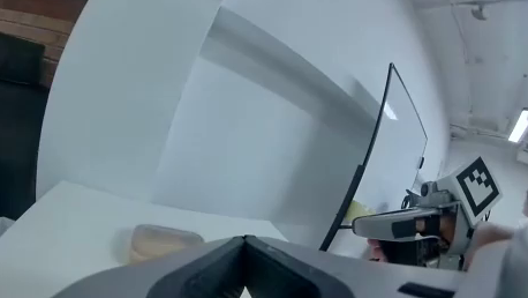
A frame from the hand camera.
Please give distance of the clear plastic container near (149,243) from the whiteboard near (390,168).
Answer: 123.9 cm
